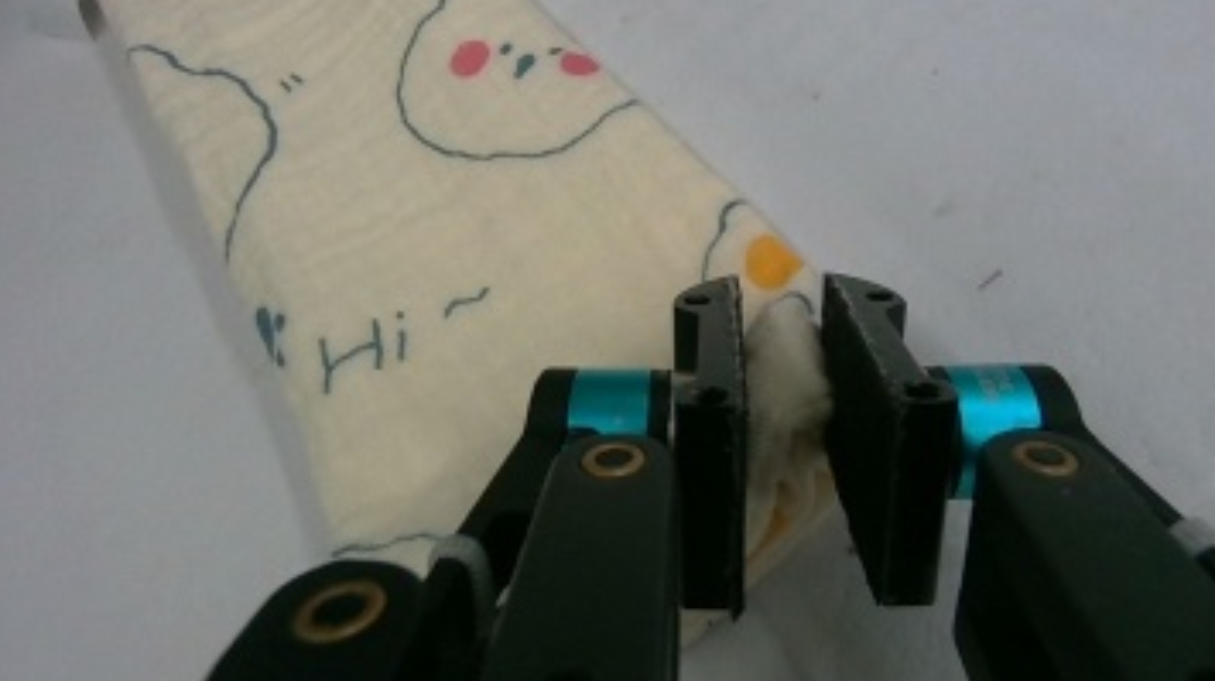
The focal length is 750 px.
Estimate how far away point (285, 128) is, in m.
0.149
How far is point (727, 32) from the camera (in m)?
0.153
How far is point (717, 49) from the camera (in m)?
0.151
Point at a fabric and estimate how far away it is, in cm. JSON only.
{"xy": [467, 213], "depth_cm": 12.3}
